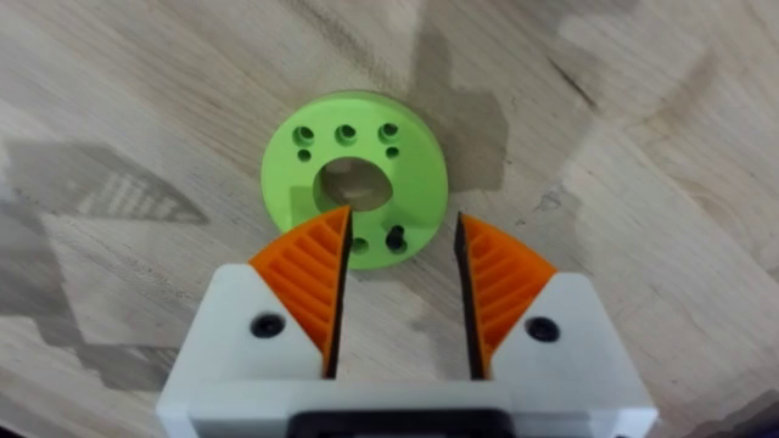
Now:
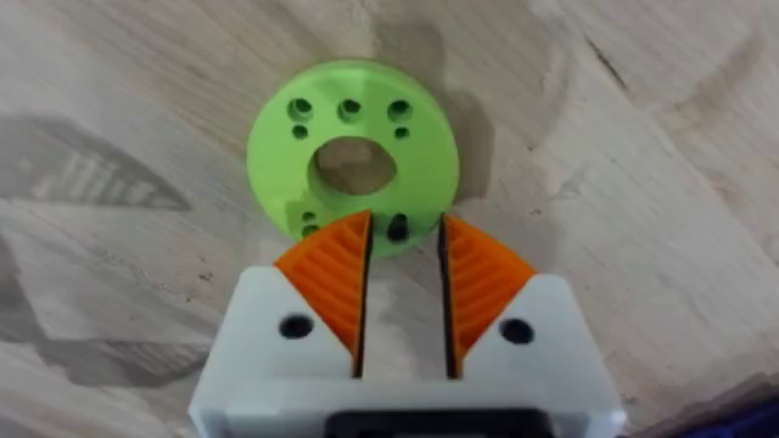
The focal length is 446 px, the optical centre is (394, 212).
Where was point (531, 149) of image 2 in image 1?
[510, 163]
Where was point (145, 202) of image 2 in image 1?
[170, 216]
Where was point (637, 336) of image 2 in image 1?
[635, 348]
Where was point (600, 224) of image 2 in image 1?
[584, 234]
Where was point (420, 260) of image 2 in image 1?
[415, 270]
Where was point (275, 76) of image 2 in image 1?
[278, 103]
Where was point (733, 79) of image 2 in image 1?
[695, 93]
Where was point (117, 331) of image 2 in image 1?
[145, 337]
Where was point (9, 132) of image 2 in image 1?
[60, 157]
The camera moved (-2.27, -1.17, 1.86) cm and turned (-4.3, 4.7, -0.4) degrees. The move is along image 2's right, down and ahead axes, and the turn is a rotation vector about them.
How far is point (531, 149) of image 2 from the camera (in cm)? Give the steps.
Match in image 1: (510, 163)
Lens distortion: small
Without the rotation = (510, 163) rotated by (4.3, -4.7, 0.4) degrees = (473, 131)
Parallax in x = 473 − 531 = -58 px
Pixels from centre = 473 − 394 = 79 px
Depth = (focal length × move right − pixels from centre × move ahead) ÷ parallax = (446 × (-2.27) − 79 × 1.86) ÷ (-58) = (-1012.42 − 146.94) ÷ (-58) = -1159.36 ÷ (-58) = 20.0 cm
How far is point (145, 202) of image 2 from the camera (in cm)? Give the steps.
Match in image 1: (170, 216)
Lens distortion: small
Without the rotation = (170, 216) rotated by (4.3, -4.7, 0.4) degrees = (122, 180)
Parallax in x = 122 − 145 = -23 px
Pixels from centre = 122 − 394 = -272 px
Depth = (focal length × move right − pixels from centre × move ahead) ÷ parallax = (446 × (-2.27) − (-272) × 1.86) ÷ (-23) = (-1012.42 − (-505.92)) ÷ (-23) = -506.5 ÷ (-23) = 22.0 cm
